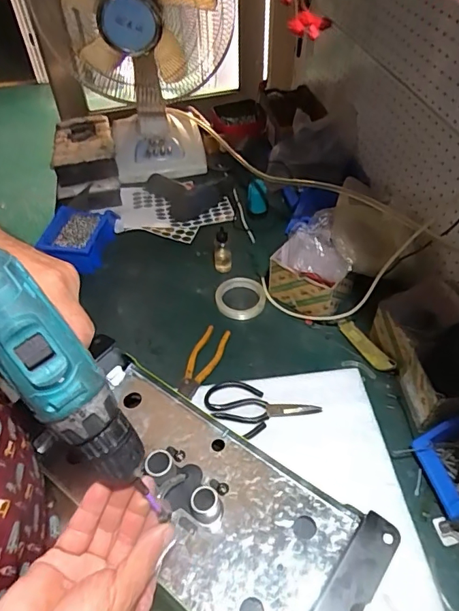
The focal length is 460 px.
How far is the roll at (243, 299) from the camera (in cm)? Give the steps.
Edge pixels: (214, 299), (266, 299)
Physical span ≈ 10.2 cm
Span in pixels = 266 − 214 = 52 px
Distance = focal length × physical span / span in pixels = 460 × 10.2 / 52 = 90.2 cm
